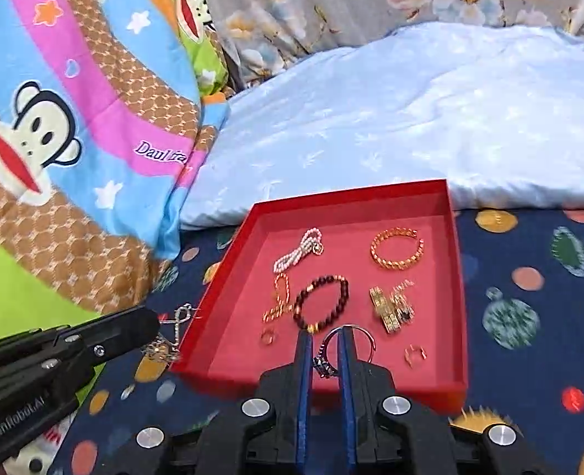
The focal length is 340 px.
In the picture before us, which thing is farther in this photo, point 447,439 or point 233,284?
point 233,284

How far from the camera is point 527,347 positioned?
216mm

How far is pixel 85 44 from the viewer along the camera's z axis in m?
0.537

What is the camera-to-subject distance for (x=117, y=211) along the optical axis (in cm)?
51.1

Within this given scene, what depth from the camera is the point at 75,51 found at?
1.677 feet

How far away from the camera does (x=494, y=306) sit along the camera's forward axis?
258mm

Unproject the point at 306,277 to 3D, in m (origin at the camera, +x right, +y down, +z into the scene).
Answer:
(0.016, 0.043, 0.372)

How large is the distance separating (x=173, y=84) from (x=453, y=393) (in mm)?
783

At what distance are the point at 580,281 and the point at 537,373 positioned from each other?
112 mm

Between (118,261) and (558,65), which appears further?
(558,65)

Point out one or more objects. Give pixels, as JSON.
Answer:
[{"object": "silver ring", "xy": [325, 366]}]

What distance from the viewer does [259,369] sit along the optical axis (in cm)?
30.0

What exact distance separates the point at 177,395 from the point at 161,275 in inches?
8.89

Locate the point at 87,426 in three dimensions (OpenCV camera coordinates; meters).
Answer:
(-0.250, 0.216, 0.307)

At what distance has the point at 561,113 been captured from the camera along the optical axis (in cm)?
40.3

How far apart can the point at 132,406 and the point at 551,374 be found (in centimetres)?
40.2

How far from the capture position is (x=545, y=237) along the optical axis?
28.8 cm

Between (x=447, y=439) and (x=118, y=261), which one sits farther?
(x=118, y=261)
